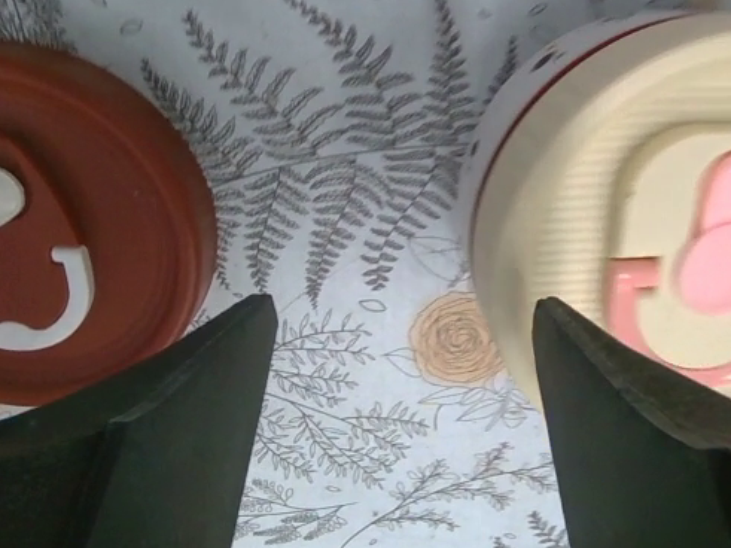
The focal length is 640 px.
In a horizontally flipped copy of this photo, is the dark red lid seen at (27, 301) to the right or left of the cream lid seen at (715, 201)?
right

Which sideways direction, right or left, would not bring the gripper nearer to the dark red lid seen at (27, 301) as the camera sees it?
right

